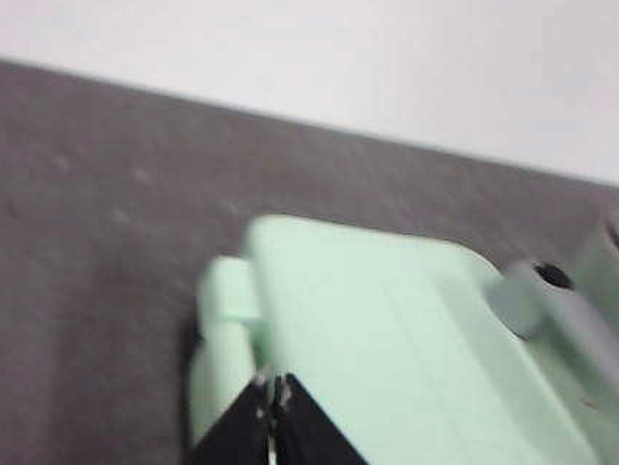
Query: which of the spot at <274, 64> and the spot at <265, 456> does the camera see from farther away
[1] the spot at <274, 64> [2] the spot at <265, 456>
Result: [1] the spot at <274, 64>
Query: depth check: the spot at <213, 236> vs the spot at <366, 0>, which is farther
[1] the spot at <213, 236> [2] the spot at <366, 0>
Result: [2] the spot at <366, 0>
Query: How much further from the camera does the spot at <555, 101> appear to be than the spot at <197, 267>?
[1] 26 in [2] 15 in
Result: [2] 15 in
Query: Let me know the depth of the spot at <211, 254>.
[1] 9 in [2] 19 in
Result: [2] 19 in
